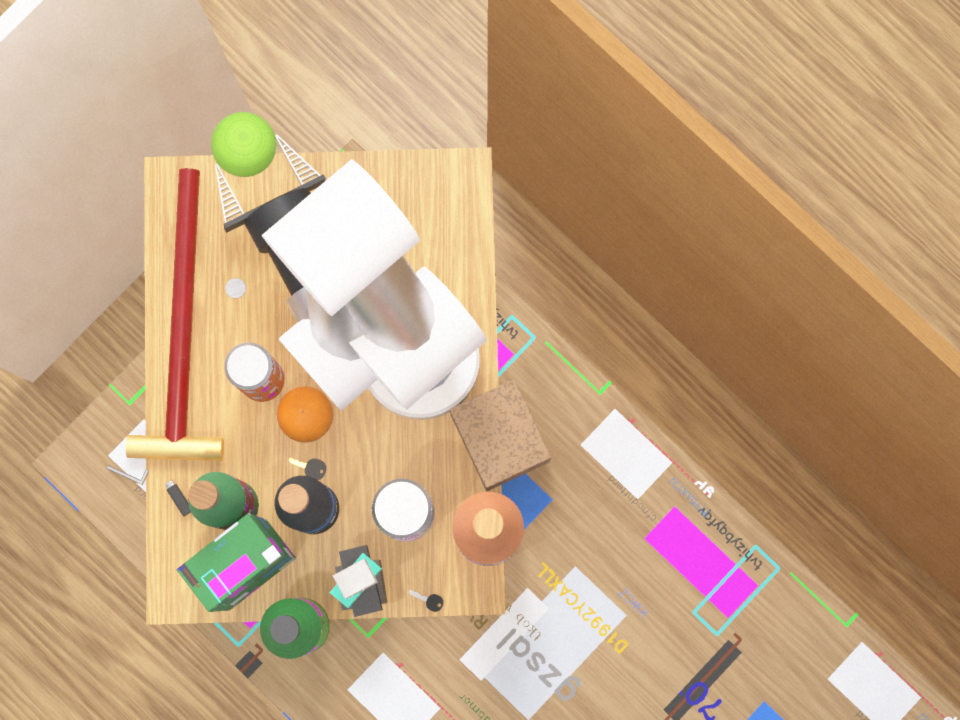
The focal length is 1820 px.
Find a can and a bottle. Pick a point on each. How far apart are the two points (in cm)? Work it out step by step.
Can: pixel (403, 510), depth ≈ 199.6 cm
Bottle: pixel (221, 500), depth ≈ 192.5 cm
Gap across the image ≈ 19.0 cm
Depth gap = 199.6 - 192.5 = 7.1 cm
Total distance = √(gap across the image² + depth gap²) = √(19.0² + 7.1²) = 20.3 cm
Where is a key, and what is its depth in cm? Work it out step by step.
Position in the image: (312, 467)
Edge pixels: (289, 459), (325, 472)
Apparent size = √((325 - 289)² + (472 - 459)²) = 38 px
Physical size ≈ 4.4 cm
Distance from the camera = focal length × physical size / apparent size = 1820 × 4.4 / 38 = 210.7 cm
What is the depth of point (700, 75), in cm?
310.0
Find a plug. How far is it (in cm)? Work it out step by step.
Position in the image: (178, 498)
Edge pixels: (168, 482), (188, 513)
Apparent size = √((188 - 168)² + (513 - 482)²) = 37 px
Physical size ≈ 4.3 cm
Distance from the camera = focal length × physical size / apparent size = 1820 × 4.3 / 37 = 211.5 cm
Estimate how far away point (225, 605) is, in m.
2.008
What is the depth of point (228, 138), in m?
1.980
